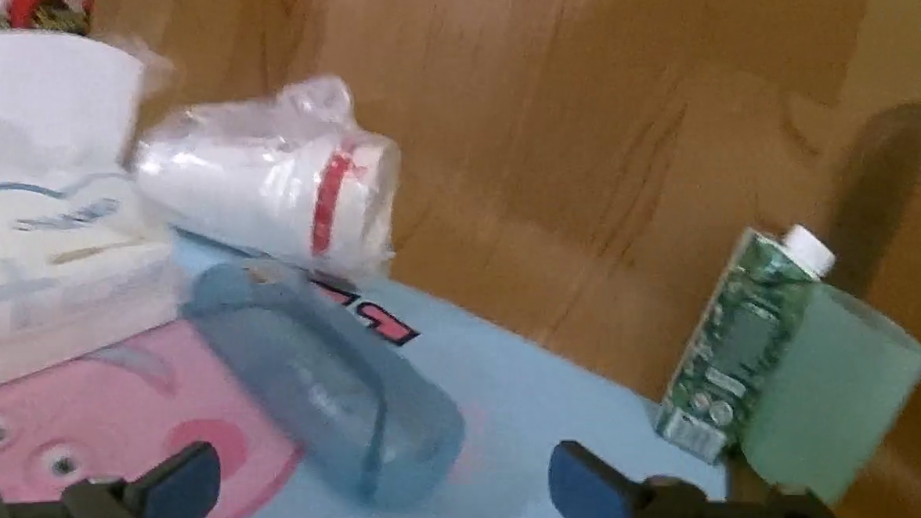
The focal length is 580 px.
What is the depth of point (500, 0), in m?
0.324
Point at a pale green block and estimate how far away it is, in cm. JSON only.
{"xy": [827, 394], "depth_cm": 23.0}
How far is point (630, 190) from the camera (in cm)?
32.9
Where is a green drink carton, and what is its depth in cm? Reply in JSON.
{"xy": [739, 339], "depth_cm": 25.5}
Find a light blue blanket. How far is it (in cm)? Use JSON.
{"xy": [514, 403], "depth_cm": 27.3}
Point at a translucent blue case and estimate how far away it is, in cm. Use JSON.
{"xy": [325, 371], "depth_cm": 22.2}
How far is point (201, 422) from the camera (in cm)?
21.2
